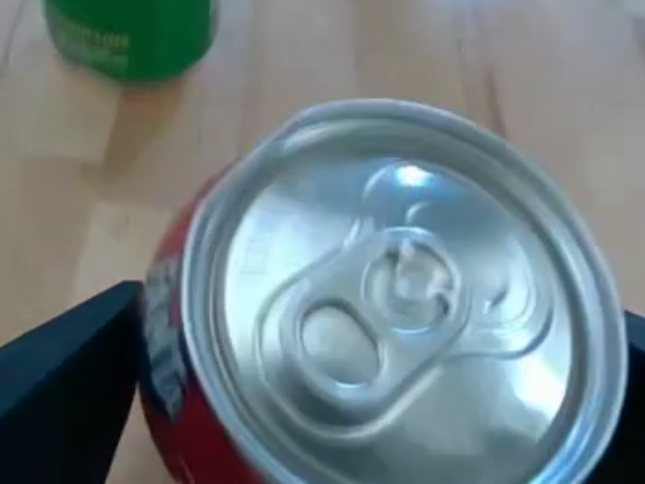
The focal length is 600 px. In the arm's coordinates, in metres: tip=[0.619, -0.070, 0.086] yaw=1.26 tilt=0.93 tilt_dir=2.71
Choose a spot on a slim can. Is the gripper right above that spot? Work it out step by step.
Slim can: at (386, 369)
Where the gripper would land: (329, 305)
Error right in the picture ~ -0.002 m
Error up in the picture ~ -0.021 m
Picture right, in the arm's axes = (cos(yaw), sin(yaw)) = (cos(1.26), sin(1.26)) = (0.306, 0.952)
Picture up, in the arm's axes = (-sin(yaw), cos(yaw)) = (-0.952, 0.306)
Move = error right * picture right + error up * picture up = -0.002 * (0.306, 0.952) + (-0.021) * (-0.952, 0.306) = (0.019, -0.008) m
Target = tip + move = (0.619, -0.070) + (0.019, -0.008) = (0.638, -0.078) m
Distance to move = sqrt(0.019**2 + (-0.008)**2) = 0.021 m
Lined up (within 0.02 m)? 0.021 >= 0.02, so no
